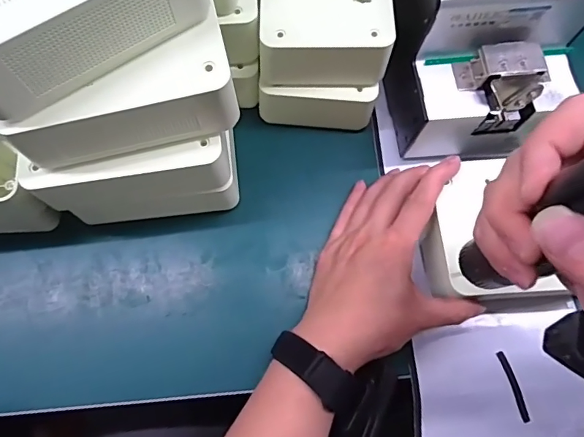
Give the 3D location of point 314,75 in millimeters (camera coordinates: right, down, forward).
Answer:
(18, -118, 365)

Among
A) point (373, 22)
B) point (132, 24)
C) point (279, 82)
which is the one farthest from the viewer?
point (279, 82)

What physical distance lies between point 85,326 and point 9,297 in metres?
0.070

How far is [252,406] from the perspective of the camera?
0.318 metres

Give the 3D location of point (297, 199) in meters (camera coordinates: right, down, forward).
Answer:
(0.004, -0.019, 0.429)

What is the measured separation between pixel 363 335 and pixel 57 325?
0.809 feet

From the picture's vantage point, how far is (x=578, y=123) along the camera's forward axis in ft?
0.622

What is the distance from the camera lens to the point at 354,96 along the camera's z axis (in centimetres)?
38.1

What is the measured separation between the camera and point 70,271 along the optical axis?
38.7cm

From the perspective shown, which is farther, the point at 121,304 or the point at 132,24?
the point at 121,304

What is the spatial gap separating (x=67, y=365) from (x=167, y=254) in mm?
116

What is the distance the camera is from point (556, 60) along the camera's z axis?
369 millimetres

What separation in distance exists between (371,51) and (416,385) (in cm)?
26.0

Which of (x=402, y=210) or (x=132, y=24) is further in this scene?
(x=402, y=210)

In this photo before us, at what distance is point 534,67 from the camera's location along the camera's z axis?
0.340 m

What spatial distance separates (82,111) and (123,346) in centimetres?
20.8

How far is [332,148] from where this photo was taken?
43.7 centimetres

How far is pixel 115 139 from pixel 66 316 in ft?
0.587

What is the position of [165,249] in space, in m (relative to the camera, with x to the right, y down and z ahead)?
(-0.111, 0.026, 0.395)

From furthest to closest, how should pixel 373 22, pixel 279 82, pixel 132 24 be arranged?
1. pixel 279 82
2. pixel 373 22
3. pixel 132 24

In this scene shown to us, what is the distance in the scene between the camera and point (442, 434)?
389 millimetres

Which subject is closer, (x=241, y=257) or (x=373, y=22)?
(x=373, y=22)

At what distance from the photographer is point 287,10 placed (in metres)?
0.338
